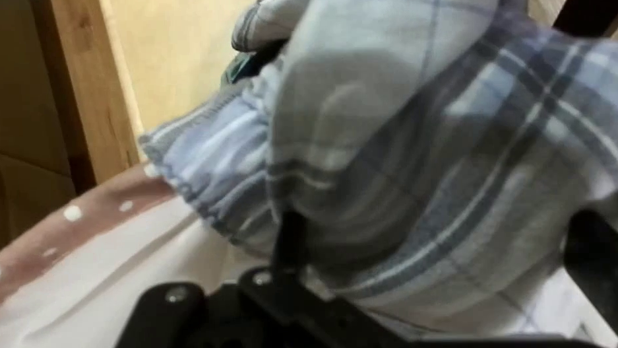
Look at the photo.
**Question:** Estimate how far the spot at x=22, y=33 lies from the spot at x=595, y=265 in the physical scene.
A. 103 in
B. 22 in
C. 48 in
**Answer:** C

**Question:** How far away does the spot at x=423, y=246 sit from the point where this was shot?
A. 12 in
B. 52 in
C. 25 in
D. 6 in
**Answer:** D

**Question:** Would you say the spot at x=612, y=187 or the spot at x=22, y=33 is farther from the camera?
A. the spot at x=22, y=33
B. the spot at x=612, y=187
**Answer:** A

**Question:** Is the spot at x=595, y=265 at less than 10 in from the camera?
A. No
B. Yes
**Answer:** B

